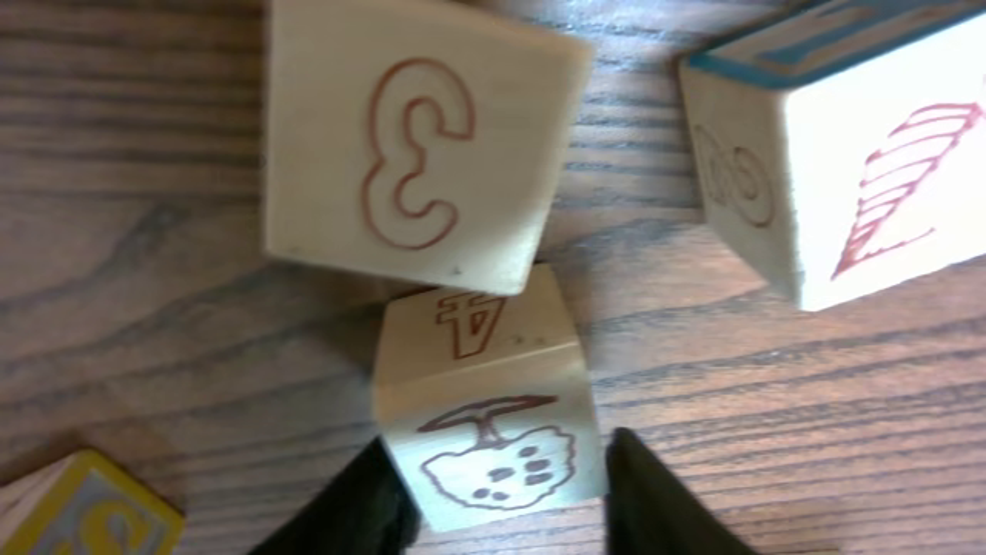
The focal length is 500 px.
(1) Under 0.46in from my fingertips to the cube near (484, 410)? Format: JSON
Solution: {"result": false}
